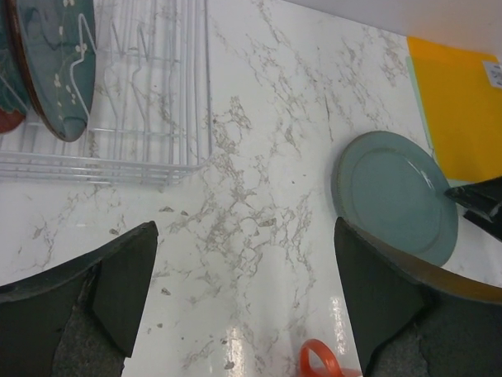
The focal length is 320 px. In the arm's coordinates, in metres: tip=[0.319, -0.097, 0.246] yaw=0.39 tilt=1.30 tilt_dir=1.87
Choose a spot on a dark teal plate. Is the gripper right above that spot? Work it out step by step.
Dark teal plate: pixel (44, 20)
Where the gripper would land: (177, 285)
Offset right in the picture: about -0.140 m
Offset up in the picture: about 0.182 m
Picture right, in the arm's axes = (cos(yaw), sin(yaw)) = (cos(0.39), sin(0.39)) = (0.925, 0.380)
Picture up, in the arm's axes = (-sin(yaw), cos(yaw)) = (-0.380, 0.925)
Move = offset right * picture right + offset up * picture up = -0.140 * (0.925, 0.380) + 0.182 * (-0.380, 0.925) = (-0.199, 0.115) m
New position = tip + move = (0.319, -0.097) + (-0.199, 0.115) = (0.120, 0.018) m
Length of the move = sqrt((-0.199)^2 + 0.115^2) = 0.230 m
Lined up (within 0.02 m)? 0.230 >= 0.02, so no
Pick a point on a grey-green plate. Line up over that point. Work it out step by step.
Grey-green plate: pixel (389, 187)
Where the gripper would land: (177, 285)
Offset right in the picture: about 0.304 m
Offset up in the picture: about 0.153 m
Picture right, in the arm's axes = (cos(yaw), sin(yaw)) = (cos(0.39), sin(0.39)) = (0.925, 0.380)
Picture up, in the arm's axes = (-sin(yaw), cos(yaw)) = (-0.380, 0.925)
Move = offset right * picture right + offset up * picture up = 0.304 * (0.925, 0.380) + 0.153 * (-0.380, 0.925) = (0.223, 0.257) m
New position = tip + move = (0.319, -0.097) + (0.223, 0.257) = (0.542, 0.160) m
Length of the move = sqrt(0.223^2 + 0.257^2) = 0.340 m
Lined up before moving (within 0.02 m)? 0.340 >= 0.02, so no
